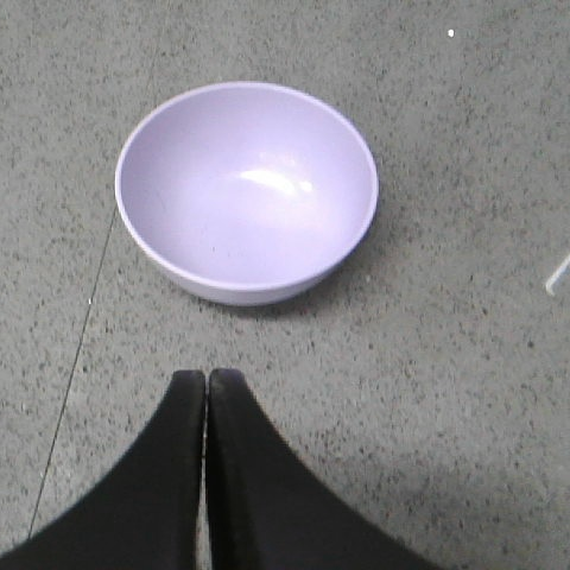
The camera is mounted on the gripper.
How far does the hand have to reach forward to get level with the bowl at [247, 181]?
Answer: About 24.4 centimeters.
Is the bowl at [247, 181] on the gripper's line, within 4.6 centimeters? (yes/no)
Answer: Yes.
